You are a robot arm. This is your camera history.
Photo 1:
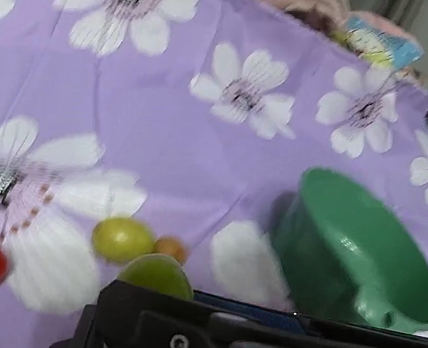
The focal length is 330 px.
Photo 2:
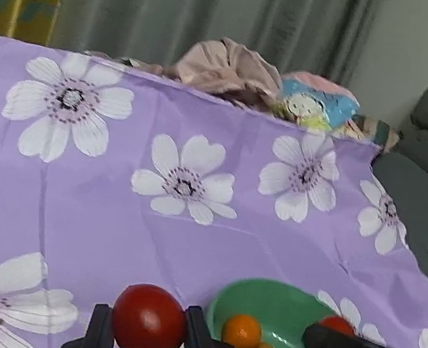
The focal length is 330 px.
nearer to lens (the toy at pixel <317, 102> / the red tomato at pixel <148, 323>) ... The red tomato.
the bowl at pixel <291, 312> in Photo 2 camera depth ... 15 inches.
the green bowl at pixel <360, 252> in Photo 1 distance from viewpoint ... 14 inches.
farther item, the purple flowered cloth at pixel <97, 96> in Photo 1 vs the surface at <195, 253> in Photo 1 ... The purple flowered cloth at pixel <97, 96> in Photo 1.
